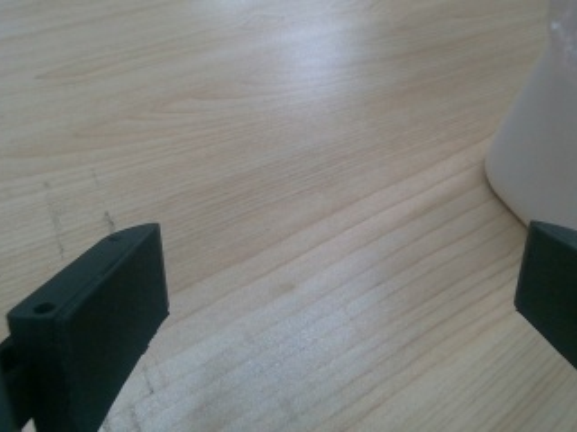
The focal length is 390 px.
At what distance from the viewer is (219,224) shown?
171mm

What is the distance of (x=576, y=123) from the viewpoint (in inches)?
5.45

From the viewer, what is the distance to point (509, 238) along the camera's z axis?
6.82 inches

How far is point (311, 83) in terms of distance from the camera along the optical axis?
228 mm

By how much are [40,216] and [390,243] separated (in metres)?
0.151

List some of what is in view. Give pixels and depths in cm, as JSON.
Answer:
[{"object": "bin wall", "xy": [567, 170], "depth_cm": 14.8}]

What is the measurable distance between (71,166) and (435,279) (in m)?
0.173

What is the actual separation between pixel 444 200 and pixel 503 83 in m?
0.110

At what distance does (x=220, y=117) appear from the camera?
208 millimetres

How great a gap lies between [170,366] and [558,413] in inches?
5.39

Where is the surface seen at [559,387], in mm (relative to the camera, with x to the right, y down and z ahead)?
(99, 63, 138)

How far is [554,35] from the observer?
0.445 feet

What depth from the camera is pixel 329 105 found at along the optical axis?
0.218 m

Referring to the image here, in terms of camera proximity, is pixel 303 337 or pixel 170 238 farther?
pixel 170 238

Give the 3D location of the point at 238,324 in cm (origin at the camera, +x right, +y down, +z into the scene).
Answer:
(-1.8, 4.1, 14.7)

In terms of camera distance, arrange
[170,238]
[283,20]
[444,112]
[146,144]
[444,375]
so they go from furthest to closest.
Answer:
1. [283,20]
2. [444,112]
3. [146,144]
4. [170,238]
5. [444,375]

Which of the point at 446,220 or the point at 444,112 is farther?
the point at 444,112

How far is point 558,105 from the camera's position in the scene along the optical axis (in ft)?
0.471
